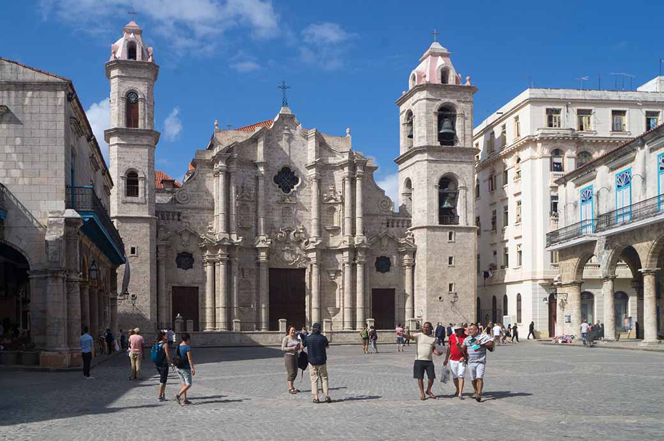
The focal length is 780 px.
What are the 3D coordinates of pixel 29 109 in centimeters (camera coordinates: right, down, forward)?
(-940, -345, 2420)

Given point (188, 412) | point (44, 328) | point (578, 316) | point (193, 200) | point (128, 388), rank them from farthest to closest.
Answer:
point (193, 200) > point (578, 316) > point (44, 328) > point (128, 388) > point (188, 412)

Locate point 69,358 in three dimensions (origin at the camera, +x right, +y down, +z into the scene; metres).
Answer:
(-7.91, 4.18, 23.55)

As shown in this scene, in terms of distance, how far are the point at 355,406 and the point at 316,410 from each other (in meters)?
0.81

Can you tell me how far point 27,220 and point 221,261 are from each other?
21629mm

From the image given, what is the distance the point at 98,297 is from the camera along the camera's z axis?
3266 centimetres

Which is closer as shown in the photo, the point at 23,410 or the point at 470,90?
the point at 23,410

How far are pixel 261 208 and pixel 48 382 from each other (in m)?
28.0

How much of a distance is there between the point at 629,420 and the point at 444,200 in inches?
1418

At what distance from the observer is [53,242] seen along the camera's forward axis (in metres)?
23.3

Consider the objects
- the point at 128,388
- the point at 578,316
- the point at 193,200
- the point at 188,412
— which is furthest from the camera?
the point at 193,200

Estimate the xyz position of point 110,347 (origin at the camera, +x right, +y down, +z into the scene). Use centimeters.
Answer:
(-934, 535, 3284)

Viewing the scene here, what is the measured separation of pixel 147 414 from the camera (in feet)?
45.0

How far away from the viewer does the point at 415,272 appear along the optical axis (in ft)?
158

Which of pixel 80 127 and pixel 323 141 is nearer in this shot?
pixel 80 127

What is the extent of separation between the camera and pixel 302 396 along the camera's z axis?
53.4ft

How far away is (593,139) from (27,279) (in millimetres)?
32582

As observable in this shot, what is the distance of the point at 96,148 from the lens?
34.2m

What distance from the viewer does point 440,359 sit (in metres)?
26.9

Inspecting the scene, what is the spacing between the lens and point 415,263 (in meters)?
48.1

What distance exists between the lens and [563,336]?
3931cm

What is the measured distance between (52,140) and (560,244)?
85.5 ft
